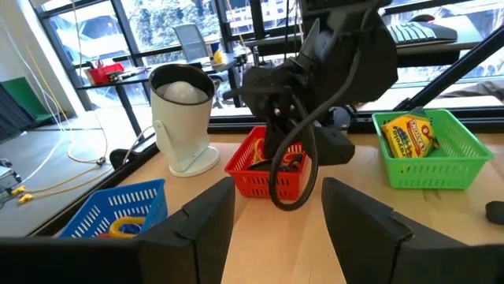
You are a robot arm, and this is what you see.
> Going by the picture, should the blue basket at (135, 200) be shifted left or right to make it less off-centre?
Right.
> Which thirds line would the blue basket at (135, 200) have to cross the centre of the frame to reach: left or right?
Right.
